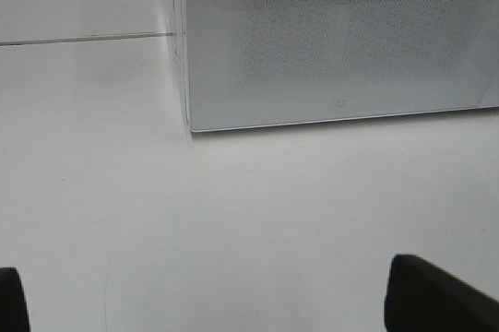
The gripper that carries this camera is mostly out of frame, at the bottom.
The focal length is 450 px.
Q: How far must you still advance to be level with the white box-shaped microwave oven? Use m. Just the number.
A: 0.393
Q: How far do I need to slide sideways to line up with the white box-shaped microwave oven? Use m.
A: 0.064 to the right
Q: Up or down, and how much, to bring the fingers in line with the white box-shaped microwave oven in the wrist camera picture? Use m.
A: 0.039 up
